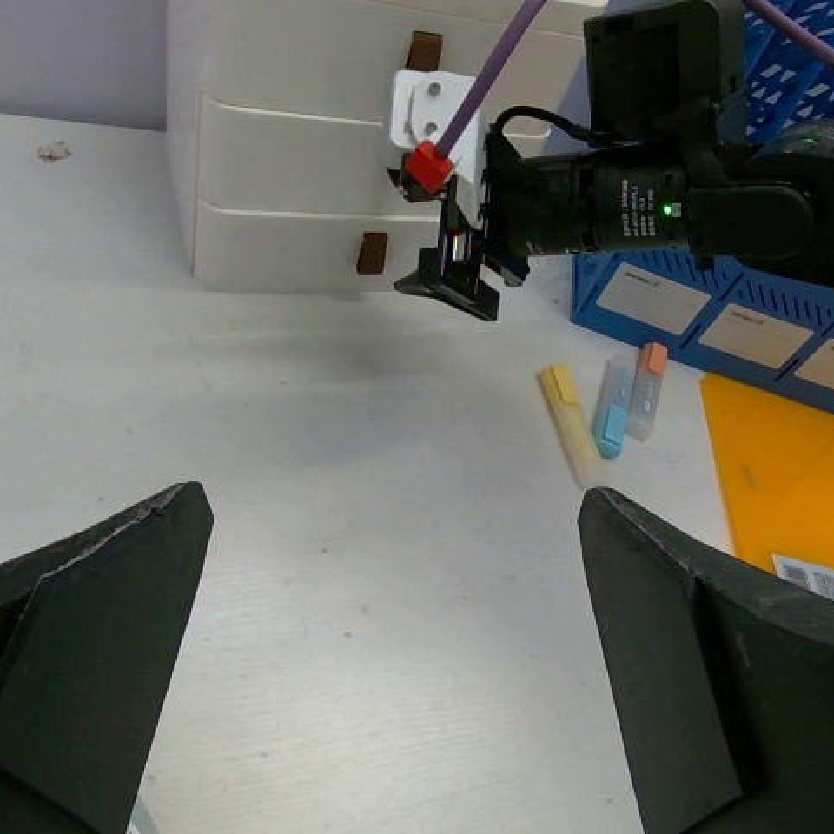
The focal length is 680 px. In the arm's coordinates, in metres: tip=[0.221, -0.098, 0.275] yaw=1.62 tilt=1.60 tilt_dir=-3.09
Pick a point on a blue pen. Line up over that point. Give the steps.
Blue pen: pixel (612, 416)
Where the gripper would land: (249, 788)
Offset right in the image ≈ 0.245 m
Offset up in the image ≈ 0.288 m
Image right, in the arm's axes = (cos(yaw), sin(yaw)) = (cos(1.62), sin(1.62)) = (-0.049, 0.999)
Image up, in the arm's axes = (-sin(yaw), cos(yaw)) = (-0.999, -0.049)
Move = offset right × image right + offset up × image up = 0.245 × (-0.049, 0.999) + 0.288 × (-0.999, -0.049) = (-0.300, 0.231) m
Goal = tip + move = (0.221, -0.098) + (-0.300, 0.231) = (-0.079, 0.133) m
Distance to move = √((-0.300)² + 0.231²) = 0.379 m
Lined up before moving (within 0.02 m)? 0.379 ≥ 0.02, so no
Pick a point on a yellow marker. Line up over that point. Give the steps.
Yellow marker: pixel (558, 383)
Where the gripper would land: (249, 788)
Offset right in the image ≈ 0.201 m
Offset up in the image ≈ 0.314 m
Image right, in the arm's axes = (cos(yaw), sin(yaw)) = (cos(1.62), sin(1.62)) = (-0.049, 0.999)
Image up, in the arm's axes = (-sin(yaw), cos(yaw)) = (-0.999, -0.049)
Move = offset right × image right + offset up × image up = 0.201 × (-0.049, 0.999) + 0.314 × (-0.999, -0.049) = (-0.324, 0.185) m
Goal = tip + move = (0.221, -0.098) + (-0.324, 0.185) = (-0.103, 0.087) m
Distance to move = √((-0.324)² + 0.185²) = 0.373 m
Lined up before moving (within 0.02 m)? 0.373 ≥ 0.02, so no
